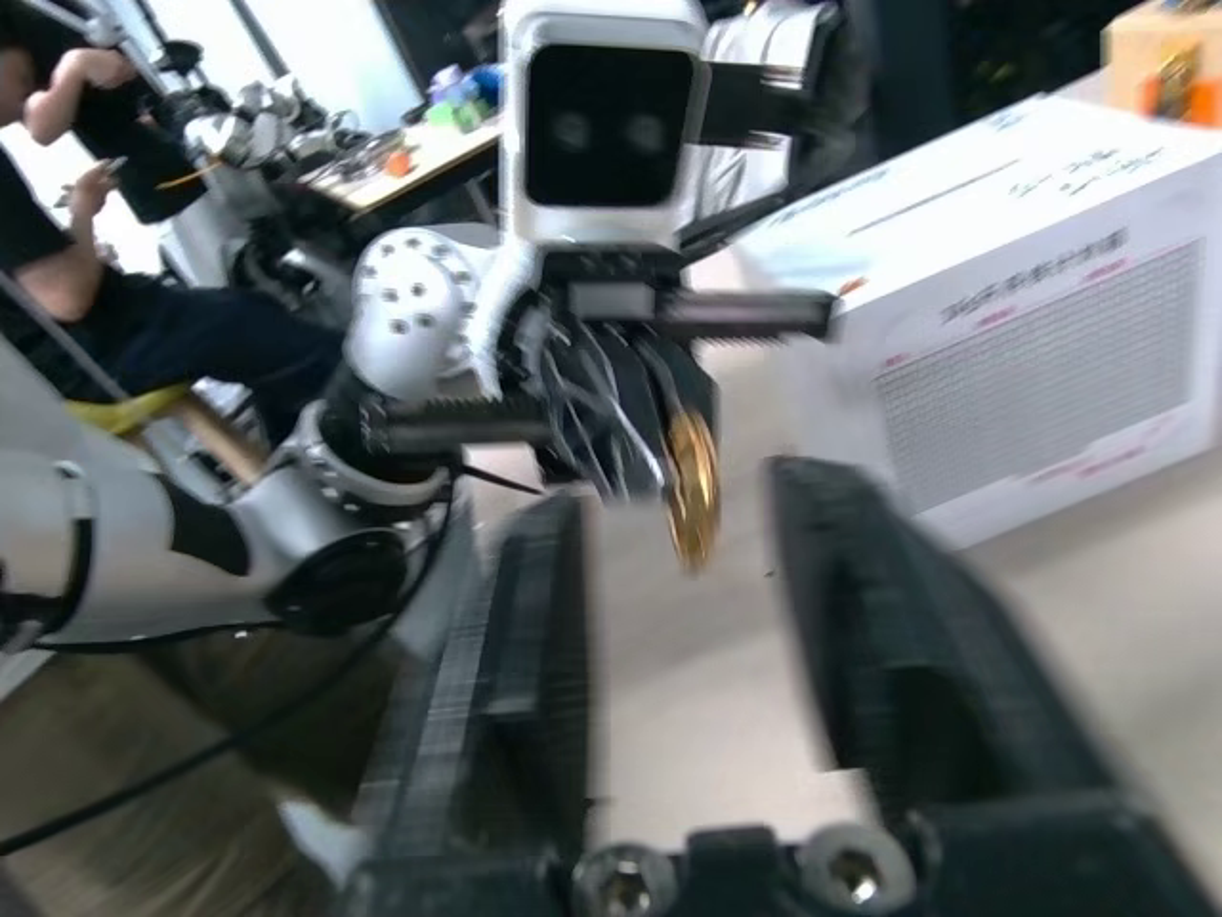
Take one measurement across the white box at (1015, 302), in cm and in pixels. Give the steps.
True span ≈ 18.3 cm
Opposite edges: (948, 135), (1092, 495)
Span in pixels = √((1092 - 948)² + (495 - 135)²) = 388 px
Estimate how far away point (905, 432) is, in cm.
30.4
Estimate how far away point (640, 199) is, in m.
0.20
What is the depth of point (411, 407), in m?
0.20
